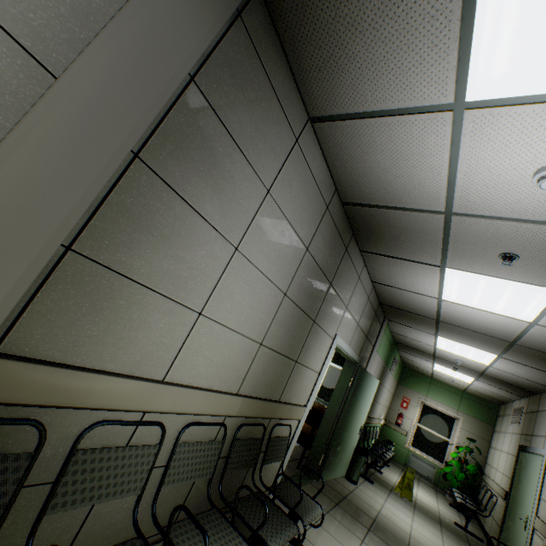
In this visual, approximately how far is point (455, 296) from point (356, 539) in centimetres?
336

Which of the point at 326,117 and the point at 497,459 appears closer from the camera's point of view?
the point at 326,117

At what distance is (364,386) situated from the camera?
5395mm

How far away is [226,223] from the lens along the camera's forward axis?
1723mm

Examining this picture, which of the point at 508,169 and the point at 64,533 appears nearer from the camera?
the point at 64,533

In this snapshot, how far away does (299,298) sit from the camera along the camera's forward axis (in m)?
2.72

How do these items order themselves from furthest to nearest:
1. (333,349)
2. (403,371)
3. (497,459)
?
(403,371) → (497,459) → (333,349)

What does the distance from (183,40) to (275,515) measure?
3.20m

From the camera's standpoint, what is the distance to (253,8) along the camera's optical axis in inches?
59.1

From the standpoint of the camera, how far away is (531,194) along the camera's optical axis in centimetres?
183

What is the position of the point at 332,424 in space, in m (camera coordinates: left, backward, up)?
(-1.04, -4.79, -2.65)

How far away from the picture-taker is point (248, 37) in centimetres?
152

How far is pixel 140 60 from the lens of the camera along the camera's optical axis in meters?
1.10

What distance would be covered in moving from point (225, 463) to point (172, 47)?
2712mm

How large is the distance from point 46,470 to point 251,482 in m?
2.22

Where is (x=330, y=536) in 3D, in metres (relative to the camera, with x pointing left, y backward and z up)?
(-0.69, -3.25, -3.14)

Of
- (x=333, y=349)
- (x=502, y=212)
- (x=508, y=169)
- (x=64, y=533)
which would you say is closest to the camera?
(x=64, y=533)

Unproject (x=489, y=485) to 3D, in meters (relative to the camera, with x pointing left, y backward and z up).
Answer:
(-5.86, -7.40, -5.77)

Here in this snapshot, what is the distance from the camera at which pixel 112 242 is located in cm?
122

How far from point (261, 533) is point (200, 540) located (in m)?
0.54

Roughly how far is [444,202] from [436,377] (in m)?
9.64

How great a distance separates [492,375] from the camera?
6.20m

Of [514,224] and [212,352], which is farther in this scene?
[514,224]
